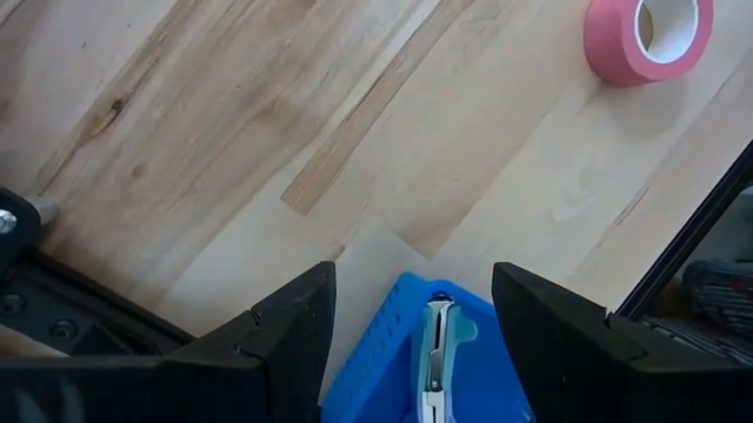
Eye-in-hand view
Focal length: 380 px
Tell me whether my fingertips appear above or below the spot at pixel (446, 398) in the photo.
above
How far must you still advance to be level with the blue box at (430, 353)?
about 7 cm
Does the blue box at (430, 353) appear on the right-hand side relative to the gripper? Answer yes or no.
yes
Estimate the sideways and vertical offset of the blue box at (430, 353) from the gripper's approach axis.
right: 2 cm / down: 8 cm
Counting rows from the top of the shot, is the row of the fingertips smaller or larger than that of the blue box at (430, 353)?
smaller
